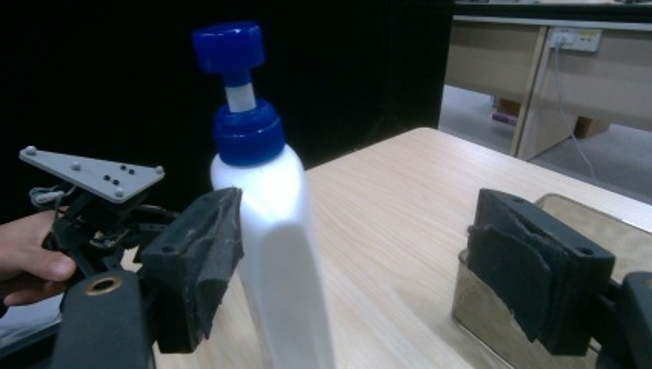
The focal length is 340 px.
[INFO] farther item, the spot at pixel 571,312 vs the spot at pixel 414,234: The spot at pixel 414,234.
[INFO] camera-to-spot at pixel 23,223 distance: 266 mm.
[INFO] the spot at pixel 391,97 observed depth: 1553 mm.
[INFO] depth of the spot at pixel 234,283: 376 mm.
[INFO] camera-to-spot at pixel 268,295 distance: 181 mm.
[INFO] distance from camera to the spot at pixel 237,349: 308 mm.
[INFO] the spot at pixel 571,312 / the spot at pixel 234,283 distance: 354 mm.
